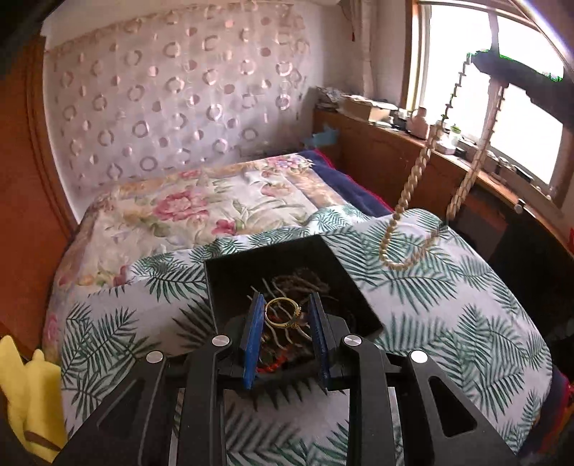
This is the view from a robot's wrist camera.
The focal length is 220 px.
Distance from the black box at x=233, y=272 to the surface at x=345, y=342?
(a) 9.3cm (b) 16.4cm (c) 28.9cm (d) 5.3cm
(b)
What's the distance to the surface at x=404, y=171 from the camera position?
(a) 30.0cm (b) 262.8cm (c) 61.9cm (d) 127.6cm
(d)
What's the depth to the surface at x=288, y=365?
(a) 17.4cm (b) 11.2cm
(a)
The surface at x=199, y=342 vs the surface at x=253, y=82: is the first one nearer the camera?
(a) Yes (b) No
(a)
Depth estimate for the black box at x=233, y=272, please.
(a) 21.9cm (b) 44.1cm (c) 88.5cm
(a)
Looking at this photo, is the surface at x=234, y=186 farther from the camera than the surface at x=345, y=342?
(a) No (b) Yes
(b)
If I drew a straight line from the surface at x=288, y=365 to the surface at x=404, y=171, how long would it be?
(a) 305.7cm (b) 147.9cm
(b)
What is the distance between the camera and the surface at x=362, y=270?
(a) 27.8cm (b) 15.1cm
(a)
